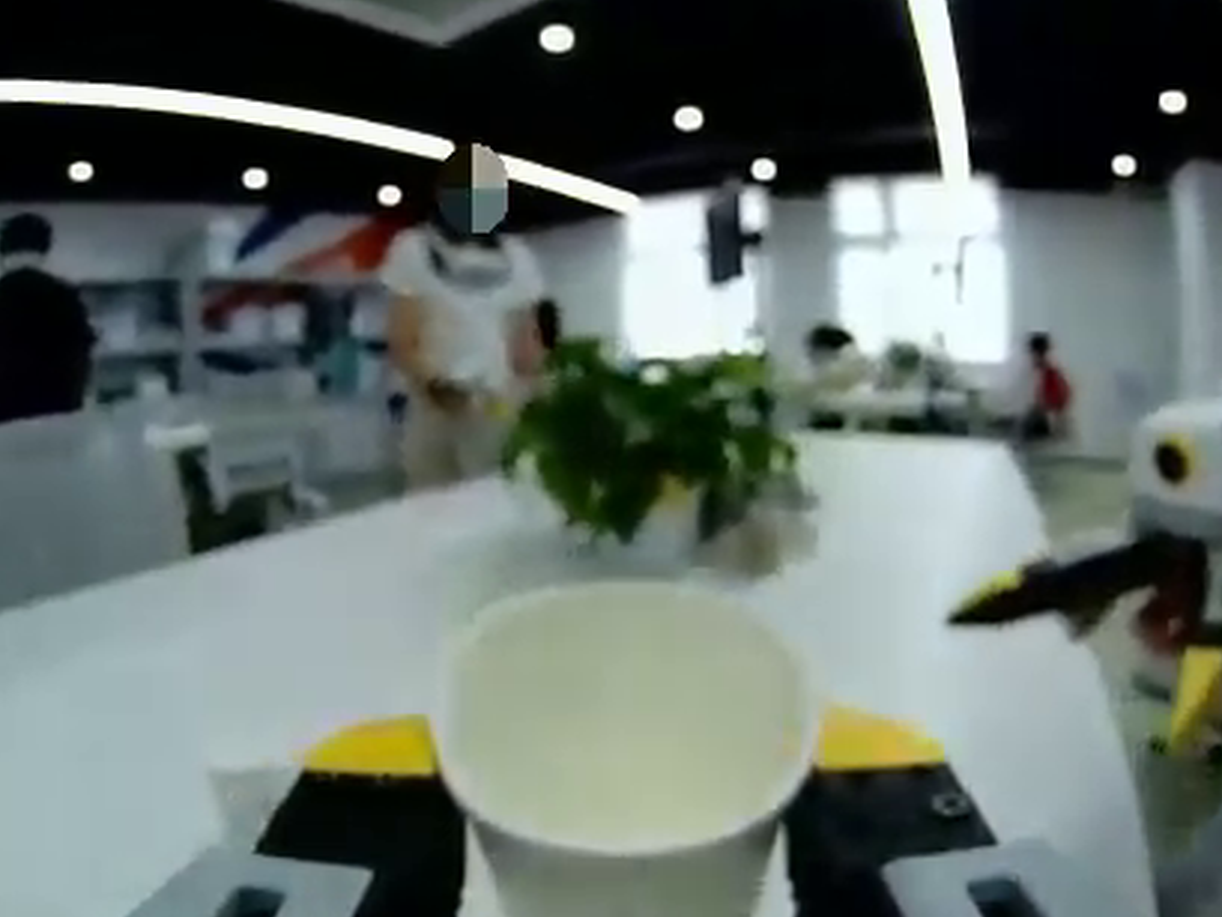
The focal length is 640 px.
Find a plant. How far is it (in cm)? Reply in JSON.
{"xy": [613, 440], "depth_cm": 74.1}
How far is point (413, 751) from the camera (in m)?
0.094
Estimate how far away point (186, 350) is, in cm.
429.2
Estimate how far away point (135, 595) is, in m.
0.696
